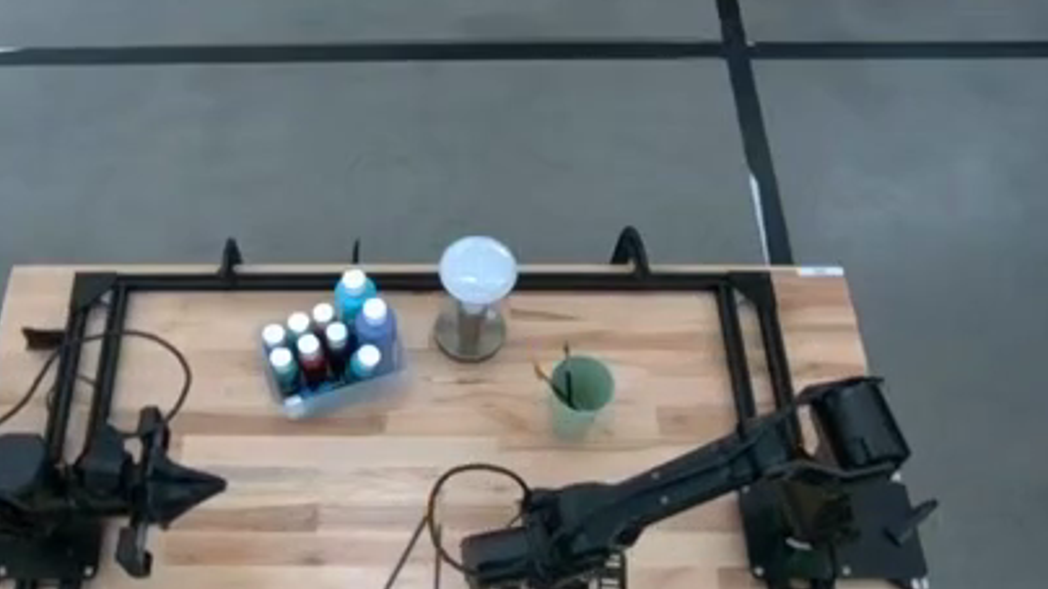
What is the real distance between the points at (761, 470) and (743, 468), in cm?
1.4
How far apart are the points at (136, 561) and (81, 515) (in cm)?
10.0
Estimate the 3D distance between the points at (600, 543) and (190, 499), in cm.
41.7
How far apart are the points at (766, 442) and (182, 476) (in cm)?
56.1
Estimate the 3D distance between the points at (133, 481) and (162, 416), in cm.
7.9
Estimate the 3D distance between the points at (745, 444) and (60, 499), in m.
0.655
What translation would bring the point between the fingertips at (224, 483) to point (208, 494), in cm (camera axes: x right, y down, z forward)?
-1.6, 1.1, -0.2
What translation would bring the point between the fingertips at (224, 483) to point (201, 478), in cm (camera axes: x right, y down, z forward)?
-2.3, -0.6, -0.6
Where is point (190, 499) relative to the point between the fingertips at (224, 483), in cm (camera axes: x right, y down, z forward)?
-3.4, 1.6, -0.5
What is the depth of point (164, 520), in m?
0.861
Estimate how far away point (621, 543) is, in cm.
75.9
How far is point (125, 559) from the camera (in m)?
0.794
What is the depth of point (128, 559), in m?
0.794
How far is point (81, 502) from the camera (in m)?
0.836
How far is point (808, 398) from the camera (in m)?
0.704
